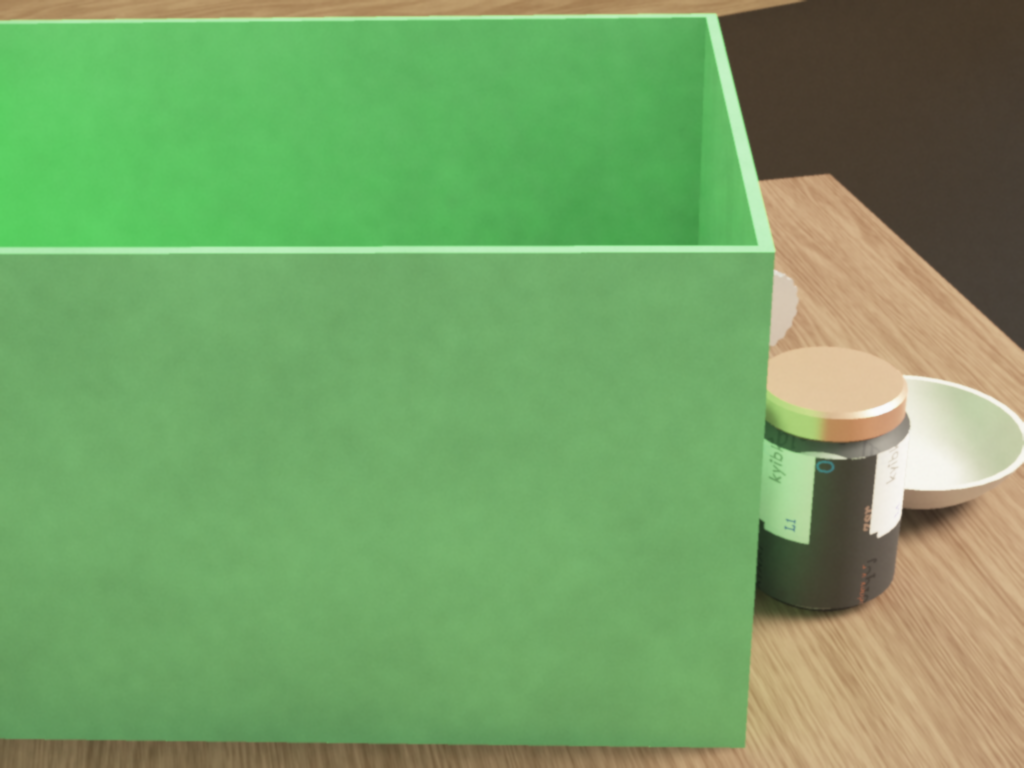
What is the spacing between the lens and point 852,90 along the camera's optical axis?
162.19 inches

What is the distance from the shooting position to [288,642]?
2.106ft

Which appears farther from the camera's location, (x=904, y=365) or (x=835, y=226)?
(x=835, y=226)

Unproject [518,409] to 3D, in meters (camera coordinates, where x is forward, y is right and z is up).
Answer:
(0.587, 0.002, -0.009)

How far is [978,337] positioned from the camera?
977mm

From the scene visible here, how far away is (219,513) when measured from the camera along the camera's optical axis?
2.015 ft

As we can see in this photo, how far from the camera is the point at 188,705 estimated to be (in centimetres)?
66.0

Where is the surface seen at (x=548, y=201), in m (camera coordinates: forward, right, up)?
(0.864, 0.020, 0.098)

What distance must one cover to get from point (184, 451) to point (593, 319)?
162mm

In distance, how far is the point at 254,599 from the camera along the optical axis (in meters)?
0.633

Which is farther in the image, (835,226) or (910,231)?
(910,231)

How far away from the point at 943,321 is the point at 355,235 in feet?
1.228

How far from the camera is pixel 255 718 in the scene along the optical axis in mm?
661

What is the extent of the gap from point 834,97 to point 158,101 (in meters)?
3.427

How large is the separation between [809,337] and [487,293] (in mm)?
458

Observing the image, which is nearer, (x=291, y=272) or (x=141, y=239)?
(x=291, y=272)

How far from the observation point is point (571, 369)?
57.8 centimetres
